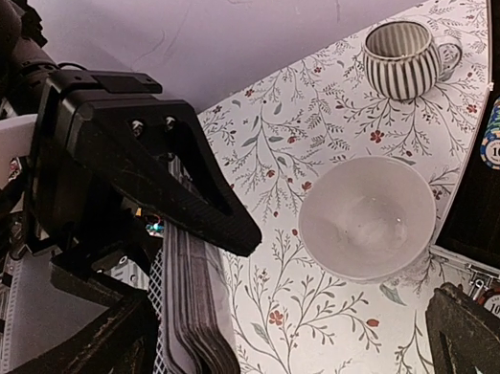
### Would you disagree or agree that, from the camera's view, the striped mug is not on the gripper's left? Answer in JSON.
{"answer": "agree"}

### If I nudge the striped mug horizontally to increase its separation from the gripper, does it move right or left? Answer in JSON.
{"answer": "right"}

